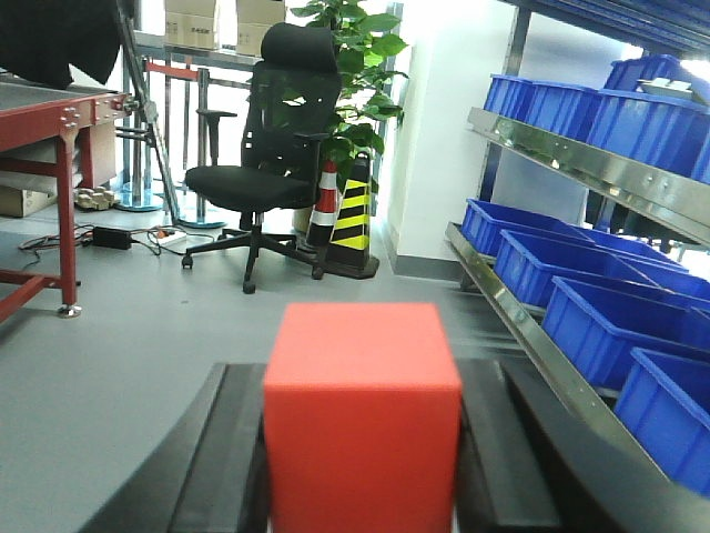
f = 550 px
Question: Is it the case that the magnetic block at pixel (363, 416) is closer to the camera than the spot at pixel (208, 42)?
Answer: Yes

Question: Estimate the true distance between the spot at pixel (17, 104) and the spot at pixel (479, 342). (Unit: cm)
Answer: The real-world distance between the spot at pixel (17, 104) and the spot at pixel (479, 342) is approximately 183.5 cm.

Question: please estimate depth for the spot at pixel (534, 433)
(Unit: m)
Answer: The camera sees the spot at pixel (534, 433) at a depth of 0.085 m.

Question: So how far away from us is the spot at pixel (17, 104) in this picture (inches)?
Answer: The estimated depth of the spot at pixel (17, 104) from the camera is 65.3 in.

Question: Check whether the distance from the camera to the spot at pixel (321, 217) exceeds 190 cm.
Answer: Yes

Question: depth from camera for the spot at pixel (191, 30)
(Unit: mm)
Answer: The distance from the camera to the spot at pixel (191, 30) is 2973 mm.

